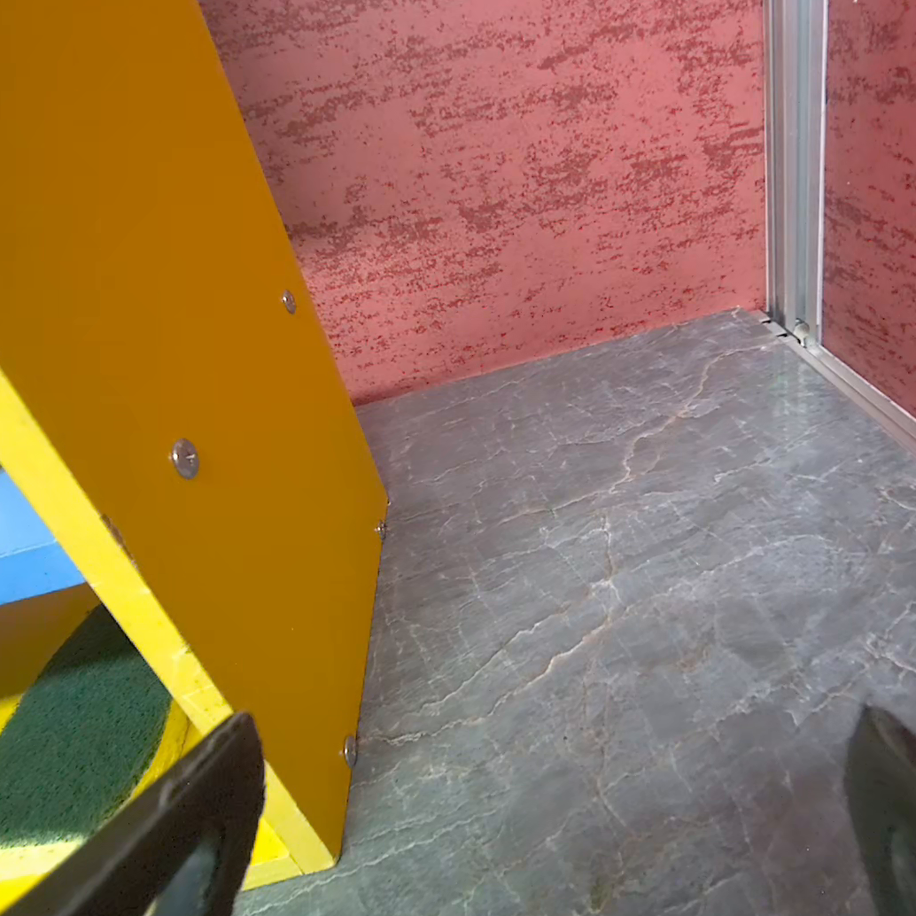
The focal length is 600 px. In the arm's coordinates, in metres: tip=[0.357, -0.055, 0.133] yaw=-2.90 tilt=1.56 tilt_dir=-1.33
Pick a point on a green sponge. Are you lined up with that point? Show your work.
Green sponge: at (73, 750)
Going straight down, the gripper lands: below the image
Error right in the image ≈ -0.198 m
Error up in the image ≈ 0.082 m
Image right, in the arm's axes = (cos(yaw), sin(yaw)) = (cos(-2.90), sin(-2.90)) = (-0.971, -0.239)
Image up, in the arm's axes = (-sin(yaw), cos(yaw)) = (0.239, -0.971)
Move = error right × image right + error up × image up = -0.198 × (-0.971, -0.239) + 0.082 × (0.239, -0.971) = (0.212, -0.032) m
Goal = tip + move = (0.357, -0.055) + (0.212, -0.032) = (0.569, -0.087) m
Length of the move = √(0.212² + (-0.032)²) = 0.214 m
Lined up (within 0.02 m)? 0.214 ≥ 0.02, so no
